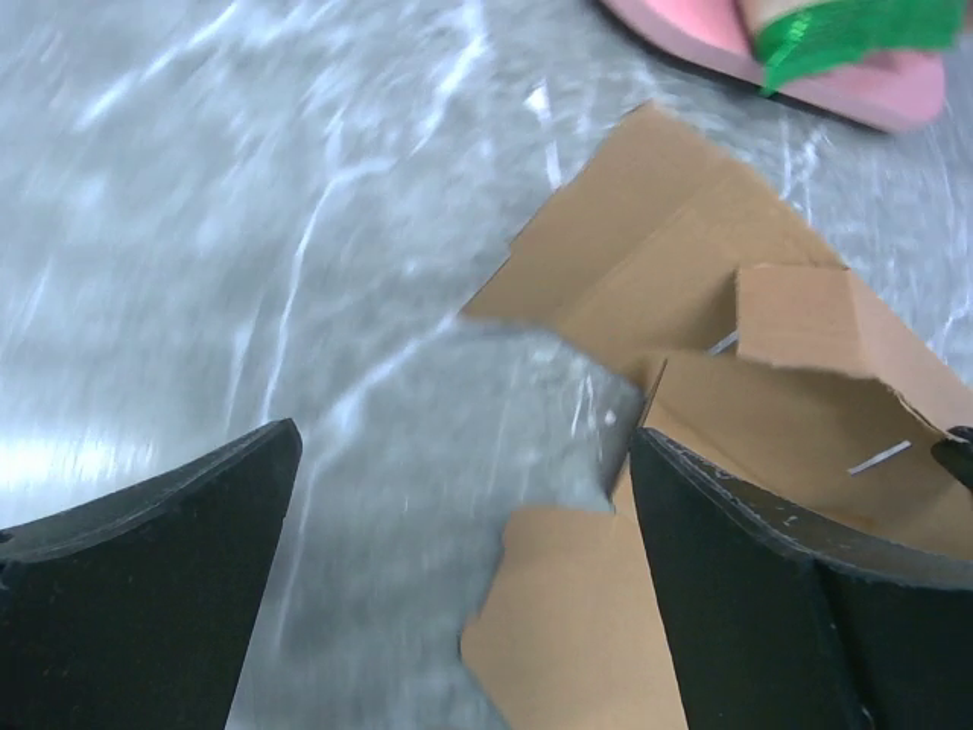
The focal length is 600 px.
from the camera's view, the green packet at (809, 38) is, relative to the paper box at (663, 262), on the right.
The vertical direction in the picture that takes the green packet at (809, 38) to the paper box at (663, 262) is down.
